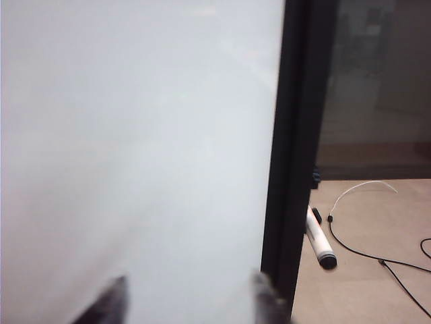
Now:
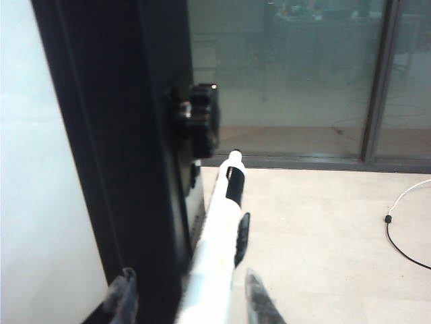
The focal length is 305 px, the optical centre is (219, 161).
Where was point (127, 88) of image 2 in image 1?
[302, 170]
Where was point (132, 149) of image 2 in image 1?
[298, 186]
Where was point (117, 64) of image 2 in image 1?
[302, 164]
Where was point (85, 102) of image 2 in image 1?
[288, 173]
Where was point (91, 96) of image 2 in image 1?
[291, 172]
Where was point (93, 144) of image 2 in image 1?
[286, 185]
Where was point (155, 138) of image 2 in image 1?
[306, 183]
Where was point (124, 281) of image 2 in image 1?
on the gripper
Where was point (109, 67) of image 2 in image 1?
[299, 165]
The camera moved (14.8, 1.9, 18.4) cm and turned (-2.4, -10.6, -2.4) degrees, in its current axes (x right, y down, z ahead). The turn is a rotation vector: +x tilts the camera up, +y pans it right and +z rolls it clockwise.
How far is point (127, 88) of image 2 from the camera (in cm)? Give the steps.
In image 1: (302, 170)
Lens distortion: small
With the camera's turn undone = (302, 170) rotated by (2.4, 10.6, 2.4) degrees = (366, 162)
Parallax in x = 366 - 127 = 239 px
Pixels from centre = 366 - 219 = 147 px
Depth = (focal length * move right - pixels from centre * move ahead) / parallax = (305 * 14.8 - 147 * 18.4) / 239 = (4514 - 2704.8) / 239 = 1809.2 / 239 = 7.6 cm
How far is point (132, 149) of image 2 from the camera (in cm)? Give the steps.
In image 1: (298, 186)
Lens distortion: small
With the camera's turn undone = (298, 186) rotated by (2.4, 10.6, 2.4) degrees = (361, 179)
Parallax in x = 361 - 132 = 229 px
Pixels from centre = 361 - 219 = 142 px
Depth = (focal length * move right - pixels from centre * move ahead) / parallax = (305 * 14.8 - 142 * 18.4) / 229 = (4514 - 2612.8) / 229 = 1901.2 / 229 = 8.3 cm
